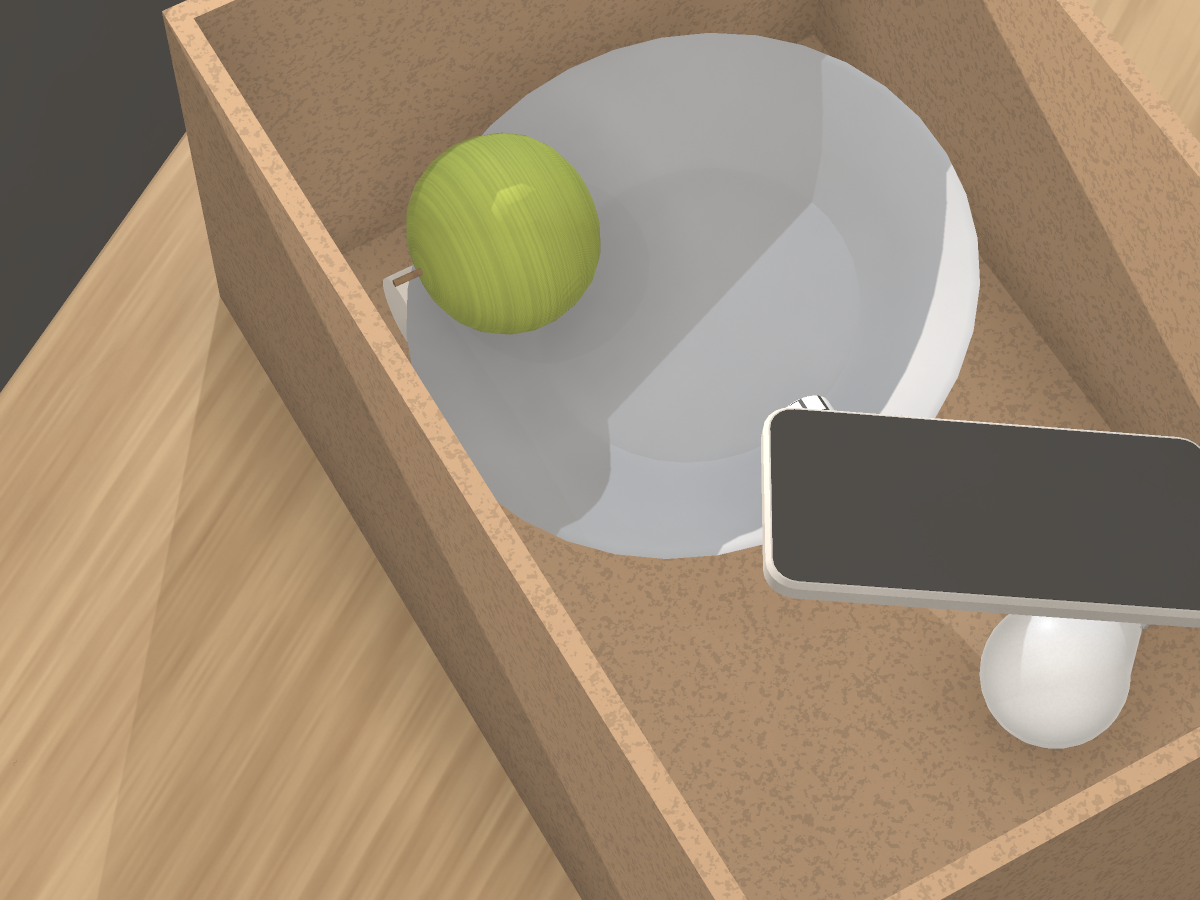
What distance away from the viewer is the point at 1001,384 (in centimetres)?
111.8

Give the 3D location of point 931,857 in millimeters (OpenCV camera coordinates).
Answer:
(110, 135, 1027)

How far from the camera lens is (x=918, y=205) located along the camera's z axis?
103.7 cm

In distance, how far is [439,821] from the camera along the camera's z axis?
40.84 inches

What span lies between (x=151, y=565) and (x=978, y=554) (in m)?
0.31

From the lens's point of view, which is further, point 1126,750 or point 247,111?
point 1126,750

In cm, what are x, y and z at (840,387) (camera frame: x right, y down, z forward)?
(8.0, -2.1, 103.0)

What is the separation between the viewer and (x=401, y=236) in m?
1.15

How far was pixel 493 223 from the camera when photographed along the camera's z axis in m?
1.00

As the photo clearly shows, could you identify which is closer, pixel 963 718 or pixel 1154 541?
pixel 1154 541

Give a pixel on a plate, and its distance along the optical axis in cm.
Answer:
(711,290), 105.5 cm

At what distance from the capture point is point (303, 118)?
106.7 cm

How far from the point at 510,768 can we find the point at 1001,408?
0.744 feet

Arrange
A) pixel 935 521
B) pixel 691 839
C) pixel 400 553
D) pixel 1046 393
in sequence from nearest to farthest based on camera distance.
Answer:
pixel 691 839 < pixel 935 521 < pixel 400 553 < pixel 1046 393

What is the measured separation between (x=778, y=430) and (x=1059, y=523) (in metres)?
0.09

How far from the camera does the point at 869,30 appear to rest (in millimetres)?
1145

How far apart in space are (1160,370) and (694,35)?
197mm

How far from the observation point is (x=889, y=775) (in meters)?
1.04
